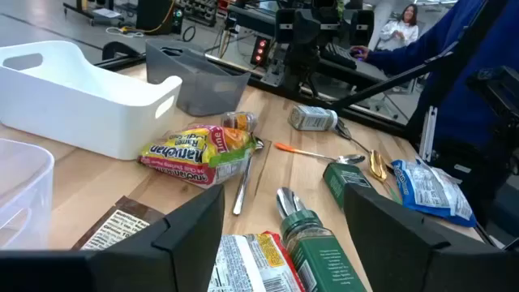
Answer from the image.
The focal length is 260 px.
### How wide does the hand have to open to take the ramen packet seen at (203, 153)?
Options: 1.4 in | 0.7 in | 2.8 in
2.8 in

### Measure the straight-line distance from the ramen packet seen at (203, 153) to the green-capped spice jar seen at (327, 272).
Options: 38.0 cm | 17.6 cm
17.6 cm

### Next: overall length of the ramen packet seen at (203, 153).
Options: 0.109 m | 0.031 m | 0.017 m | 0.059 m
0.109 m

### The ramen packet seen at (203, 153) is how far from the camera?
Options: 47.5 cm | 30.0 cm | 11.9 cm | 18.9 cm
30.0 cm

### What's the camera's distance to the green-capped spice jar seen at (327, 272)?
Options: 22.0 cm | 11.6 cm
22.0 cm

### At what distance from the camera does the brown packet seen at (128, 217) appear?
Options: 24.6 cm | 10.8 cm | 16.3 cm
24.6 cm

